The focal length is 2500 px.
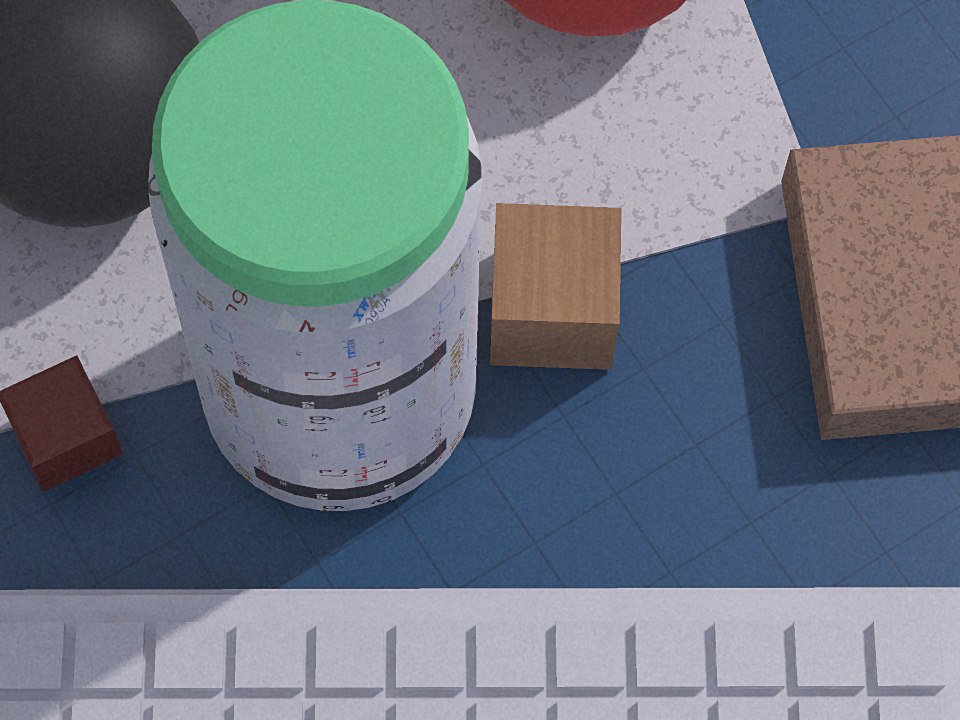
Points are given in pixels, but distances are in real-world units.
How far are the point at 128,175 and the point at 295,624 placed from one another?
0.380 feet

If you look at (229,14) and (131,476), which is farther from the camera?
(229,14)

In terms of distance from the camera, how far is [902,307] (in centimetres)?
62.1

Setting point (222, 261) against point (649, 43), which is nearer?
point (222, 261)

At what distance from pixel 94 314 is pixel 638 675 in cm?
16.8

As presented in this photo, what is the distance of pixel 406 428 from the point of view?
57.4 centimetres

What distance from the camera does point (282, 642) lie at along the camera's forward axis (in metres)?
0.59

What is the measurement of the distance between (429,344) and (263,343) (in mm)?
40

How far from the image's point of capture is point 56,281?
0.64m

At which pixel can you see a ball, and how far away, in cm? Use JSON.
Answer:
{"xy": [83, 104], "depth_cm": 59.3}

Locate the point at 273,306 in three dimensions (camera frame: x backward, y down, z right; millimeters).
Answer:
(-503, -11, -42)

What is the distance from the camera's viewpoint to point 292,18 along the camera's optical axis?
20.01 inches

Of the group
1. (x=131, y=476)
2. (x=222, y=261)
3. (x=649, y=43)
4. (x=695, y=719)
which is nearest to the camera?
(x=222, y=261)

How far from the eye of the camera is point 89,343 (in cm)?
63.7

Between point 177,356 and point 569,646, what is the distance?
12.7 cm

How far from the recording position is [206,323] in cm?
52.4

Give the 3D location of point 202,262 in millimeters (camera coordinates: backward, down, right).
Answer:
(-500, -20, -56)

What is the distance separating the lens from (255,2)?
673mm
